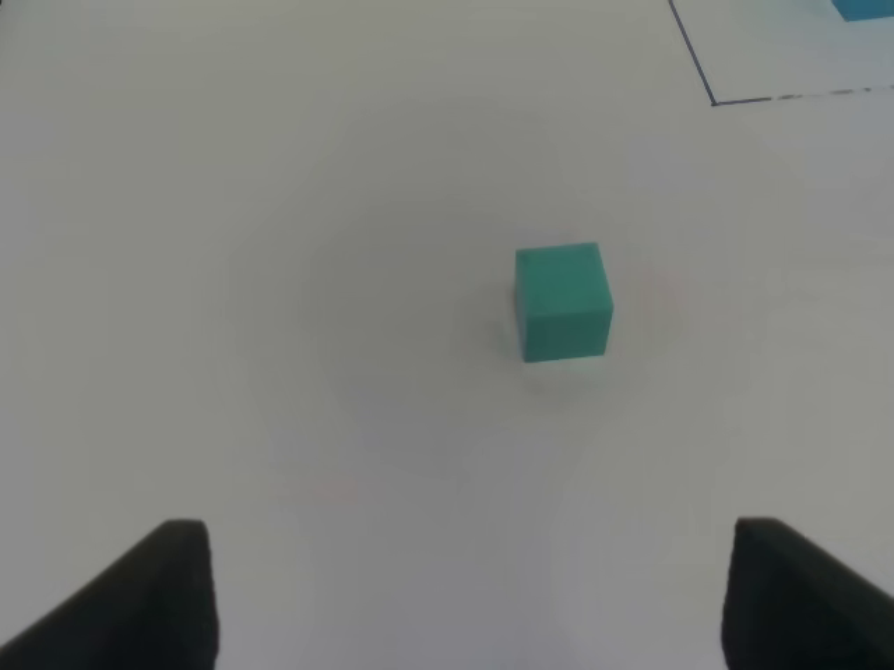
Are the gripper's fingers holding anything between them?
No, the gripper's fingers are not holding anything.
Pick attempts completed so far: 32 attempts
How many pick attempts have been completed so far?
So far, 32 attempts have been completed.
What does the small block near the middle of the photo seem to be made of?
It seems to be made of plastic or painted material with a smooth, matte finish.
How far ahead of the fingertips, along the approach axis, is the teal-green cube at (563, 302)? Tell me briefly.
Looks like 25.6 centimeters.
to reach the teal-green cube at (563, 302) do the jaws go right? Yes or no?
yes
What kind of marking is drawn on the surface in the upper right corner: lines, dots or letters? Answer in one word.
Lines
